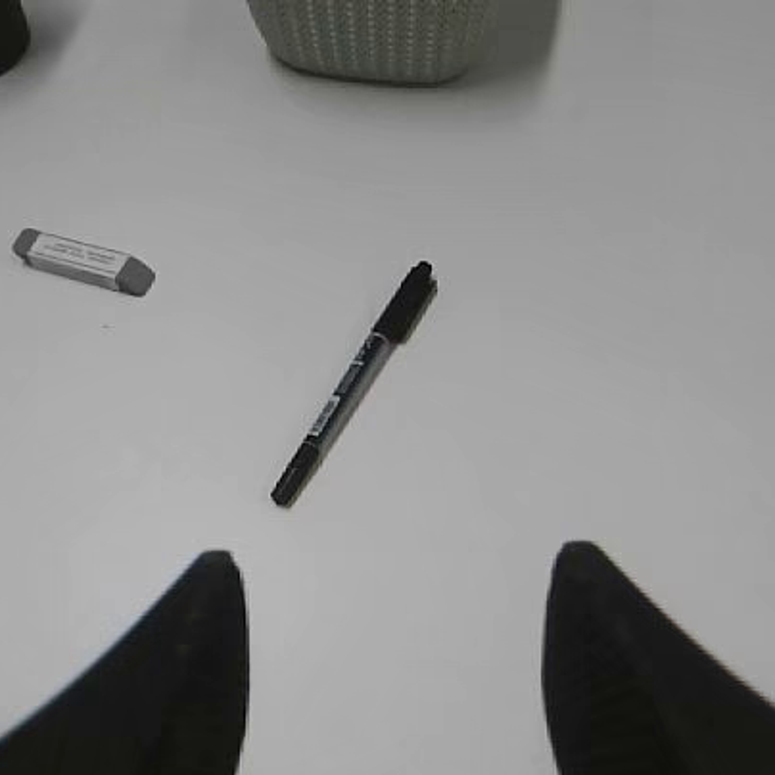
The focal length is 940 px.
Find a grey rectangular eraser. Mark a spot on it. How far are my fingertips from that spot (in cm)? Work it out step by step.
Where the fingertips would meet: pixel (401, 622), depth ≈ 12.1 cm
Grey rectangular eraser: pixel (81, 261), depth ≈ 44.0 cm
Ahead = object depth − fingertip depth = 44.0 − 12.1 = 31.9 cm
Right of the fingertips ≈ -15.2 cm
Down from the fingertips ≈ -10.1 cm
Total distance = √(ahead² + right² + down²) = √(31.9² + (-15.2)² + (-10.1)²) = 36.8 cm
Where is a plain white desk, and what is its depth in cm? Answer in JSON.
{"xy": [716, 344], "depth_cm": 43.4}
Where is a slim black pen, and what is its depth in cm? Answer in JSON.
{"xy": [352, 384], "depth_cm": 40.8}
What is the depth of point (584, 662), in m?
0.102
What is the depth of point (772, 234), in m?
0.469
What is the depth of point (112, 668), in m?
0.089
